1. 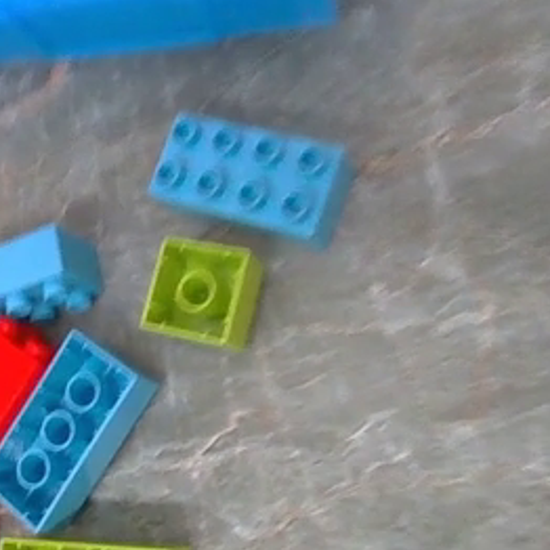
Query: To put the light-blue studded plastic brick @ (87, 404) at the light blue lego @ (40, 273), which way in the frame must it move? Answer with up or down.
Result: Up.
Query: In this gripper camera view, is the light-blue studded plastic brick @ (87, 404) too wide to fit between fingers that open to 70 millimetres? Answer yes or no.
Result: No.
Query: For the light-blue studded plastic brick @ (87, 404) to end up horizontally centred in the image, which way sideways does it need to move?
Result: Right.
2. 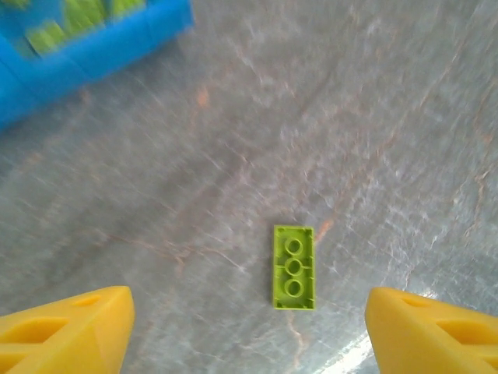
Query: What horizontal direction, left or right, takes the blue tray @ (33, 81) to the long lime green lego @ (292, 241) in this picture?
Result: Right.
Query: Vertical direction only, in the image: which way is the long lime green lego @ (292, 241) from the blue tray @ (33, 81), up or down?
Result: Down.
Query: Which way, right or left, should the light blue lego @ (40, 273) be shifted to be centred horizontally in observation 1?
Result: Right.
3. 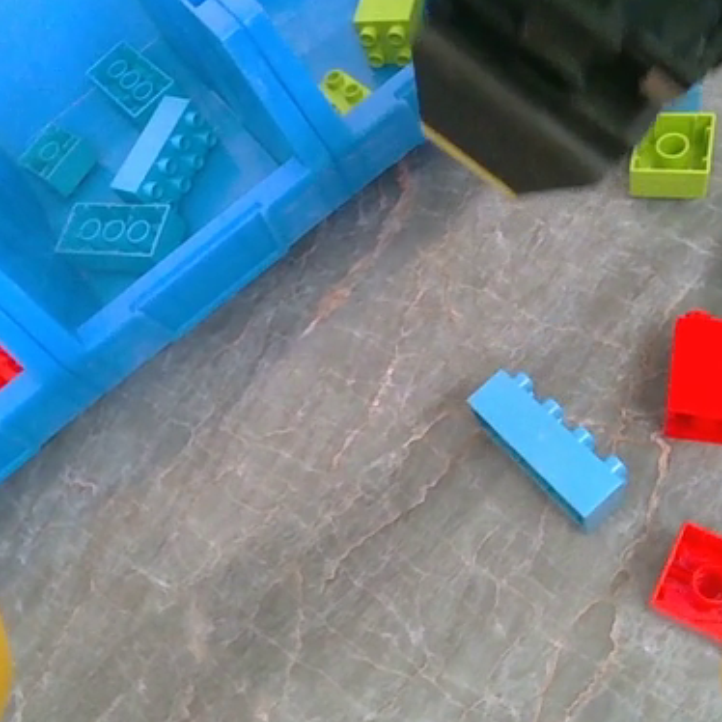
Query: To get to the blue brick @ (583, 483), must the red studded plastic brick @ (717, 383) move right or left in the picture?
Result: Left.
